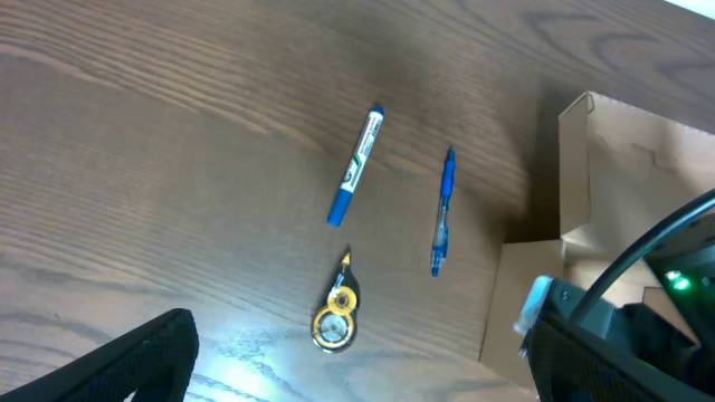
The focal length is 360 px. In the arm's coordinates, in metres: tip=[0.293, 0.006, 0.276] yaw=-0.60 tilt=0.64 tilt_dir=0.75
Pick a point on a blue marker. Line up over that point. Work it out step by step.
Blue marker: pixel (369, 135)
Where the gripper would land: (312, 279)
Error right in the image ≈ 0.054 m
Error up in the image ≈ 0.153 m
Image right, in the arm's axes = (cos(yaw), sin(yaw)) = (cos(-0.60), sin(-0.60)) = (0.825, -0.565)
Image up, in the arm's axes = (-sin(yaw), cos(yaw)) = (0.565, 0.825)
Move = error right · image right + error up · image up = 0.054 · (0.825, -0.565) + 0.153 · (0.565, 0.825) = (0.131, 0.096) m
Target = tip + move = (0.293, 0.006) + (0.131, 0.096) = (0.424, 0.102) m
Distance to move = √(0.131² + 0.096²) = 0.162 m
Lined up already (within 0.02 m)? 0.162 ≥ 0.02, so no
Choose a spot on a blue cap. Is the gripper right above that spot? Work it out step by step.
Blue cap: pixel (343, 197)
Where the gripper would land: (312, 279)
Error right in the image ≈ 0.029 m
Error up in the image ≈ 0.085 m
Image right, in the arm's axes = (cos(yaw), sin(yaw)) = (cos(-0.60), sin(-0.60)) = (0.825, -0.565)
Image up, in the arm's axes = (-sin(yaw), cos(yaw)) = (0.565, 0.825)
Move = error right · image right + error up · image up = 0.029 · (0.825, -0.565) + 0.085 · (0.565, 0.825) = (0.072, 0.054) m
Target = tip + move = (0.293, 0.006) + (0.072, 0.054) = (0.365, 0.060) m
Distance to move = √(0.072² + 0.054²) = 0.090 m
Lined up (within 0.02 m)? 0.090 ≥ 0.02, so no
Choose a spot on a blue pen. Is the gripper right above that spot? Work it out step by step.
Blue pen: pixel (440, 246)
Where the gripper would land: (312, 279)
Error right in the image ≈ 0.137 m
Error up in the image ≈ 0.037 m
Image right, in the arm's axes = (cos(yaw), sin(yaw)) = (cos(-0.60), sin(-0.60)) = (0.825, -0.565)
Image up, in the arm's axes = (-sin(yaw), cos(yaw)) = (0.565, 0.825)
Move = error right · image right + error up · image up = 0.137 · (0.825, -0.565) + 0.037 · (0.565, 0.825) = (0.134, -0.047) m
Target = tip + move = (0.293, 0.006) + (0.134, -0.047) = (0.427, -0.041) m
Distance to move = √(0.134² + (-0.047)²) = 0.142 m
Lined up (within 0.02 m)? 0.142 ≥ 0.02, so no
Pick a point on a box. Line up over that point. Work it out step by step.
Box: pixel (637, 158)
Where the gripper would land: (312, 279)
Error right in the image ≈ 0.310 m
Error up in the image ≈ 0.122 m
Image right, in the arm's axes = (cos(yaw), sin(yaw)) = (cos(-0.60), sin(-0.60)) = (0.825, -0.565)
Image up, in the arm's axes = (-sin(yaw), cos(yaw)) = (0.565, 0.825)
Move = error right · image right + error up · image up = 0.310 · (0.825, -0.565) + 0.122 · (0.565, 0.825) = (0.325, -0.074) m
Target = tip + move = (0.293, 0.006) + (0.325, -0.074) = (0.618, -0.068) m
Distance to move = √(0.325² + (-0.074)²) = 0.333 m
Lined up already (within 0.02 m)? 0.333 ≥ 0.02, so no
